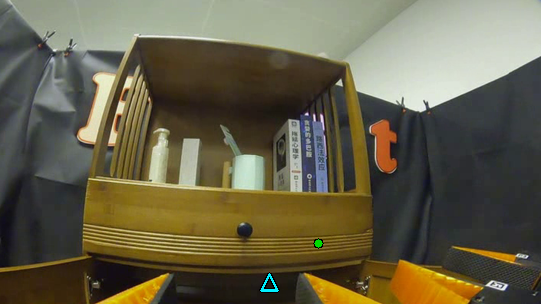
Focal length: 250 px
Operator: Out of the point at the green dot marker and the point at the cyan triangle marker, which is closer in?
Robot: Going with the point at the green dot marker.
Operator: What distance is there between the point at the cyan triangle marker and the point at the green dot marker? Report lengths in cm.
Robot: Approximately 40.4 centimeters.
